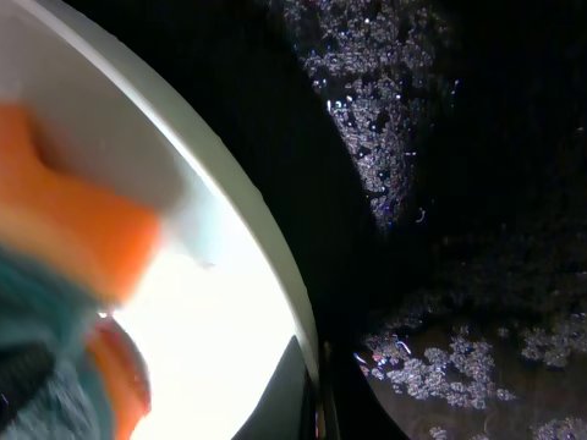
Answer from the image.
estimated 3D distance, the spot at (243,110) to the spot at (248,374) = 7.5 centimetres
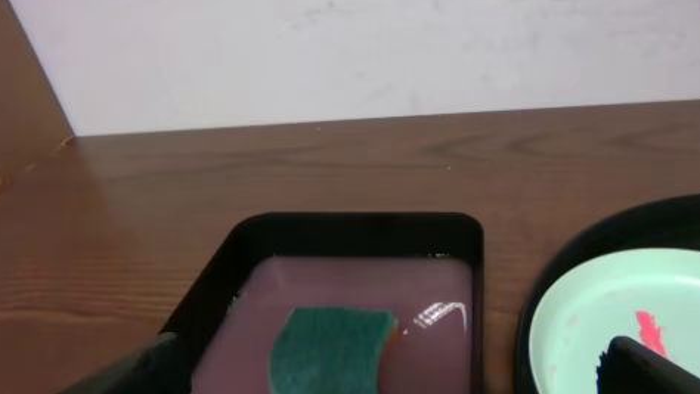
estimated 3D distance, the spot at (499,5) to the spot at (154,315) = 45.9 centimetres
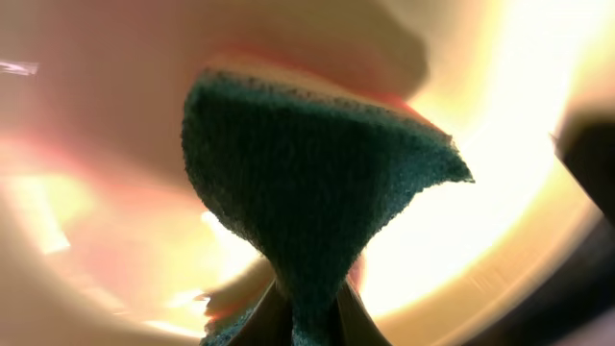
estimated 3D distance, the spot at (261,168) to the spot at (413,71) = 5.1 centimetres
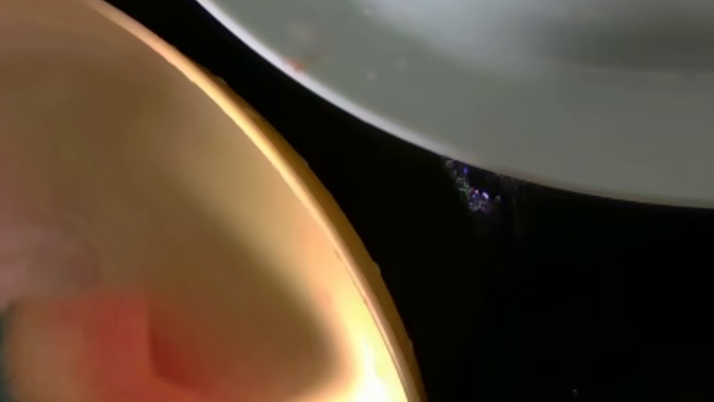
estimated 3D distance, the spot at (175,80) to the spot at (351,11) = 4.1 centimetres
